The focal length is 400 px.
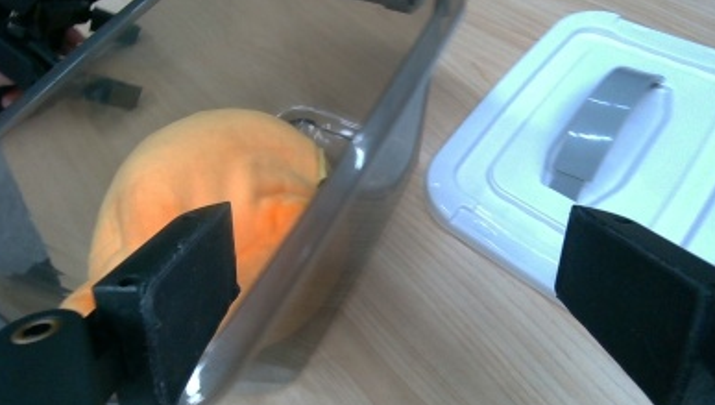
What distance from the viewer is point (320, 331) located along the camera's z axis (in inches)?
9.38

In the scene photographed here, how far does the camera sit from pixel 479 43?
0.35m

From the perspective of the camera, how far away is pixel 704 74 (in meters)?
0.29

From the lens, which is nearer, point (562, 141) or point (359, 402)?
point (359, 402)

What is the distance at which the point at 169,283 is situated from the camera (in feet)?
0.22

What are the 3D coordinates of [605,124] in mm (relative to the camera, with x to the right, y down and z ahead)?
(147, -46, 239)

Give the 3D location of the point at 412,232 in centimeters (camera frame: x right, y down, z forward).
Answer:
(3.7, 2.0, 26.7)

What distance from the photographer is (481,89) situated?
0.32m

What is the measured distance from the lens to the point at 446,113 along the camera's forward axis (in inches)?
12.39

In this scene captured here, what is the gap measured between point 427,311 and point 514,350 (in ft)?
0.17

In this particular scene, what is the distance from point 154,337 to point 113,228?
0.412ft

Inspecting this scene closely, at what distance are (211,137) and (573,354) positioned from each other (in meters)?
0.22

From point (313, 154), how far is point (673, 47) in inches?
11.87

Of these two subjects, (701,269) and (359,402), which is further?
(359,402)

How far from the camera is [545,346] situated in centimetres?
22.2

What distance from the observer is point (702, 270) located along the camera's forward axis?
67mm

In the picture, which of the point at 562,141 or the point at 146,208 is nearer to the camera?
the point at 146,208

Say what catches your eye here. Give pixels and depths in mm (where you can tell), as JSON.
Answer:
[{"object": "container wall", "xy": [381, 152]}, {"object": "lid", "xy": [603, 143], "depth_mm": 238}]
